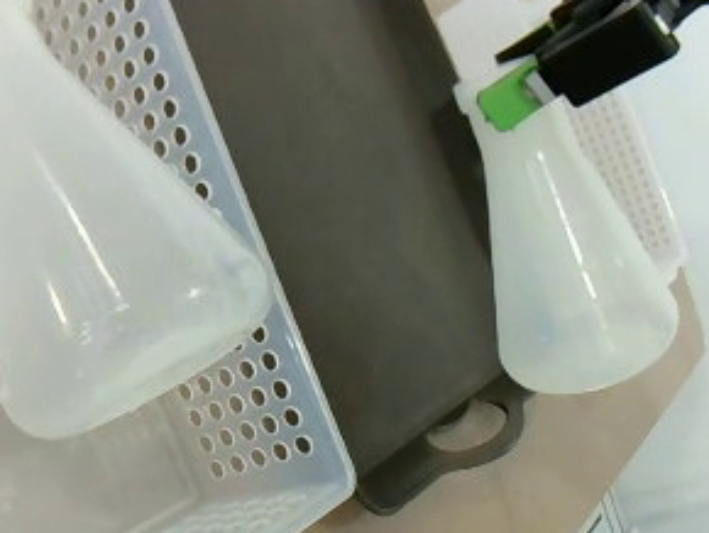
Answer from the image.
Would you say the point at <407, 319> is behind the point at <103, 25>, depth-wise, from the camera's view? (Y/N)
Y
Would you say the point at <399, 152> is behind the point at <199, 59>, depth-wise, from the camera's view? (Y/N)
Y
Would you say the point at <585, 448> is behind the point at <497, 487>, depth-wise, from the camera's view? (Y/N)
Y
What is the depth value of the point at <301, 248>?
Roughly 481 mm from the viewpoint.
The point at <407, 319> is how far from the point at <199, 59>?
They're about 200 mm apart.
how far the point at <497, 487> from the point at <301, 248>
About 220 mm, straight-line.
Estimate the true distance between the point at <585, 448> and the point at <103, 25>.
That's roughly 520 mm.
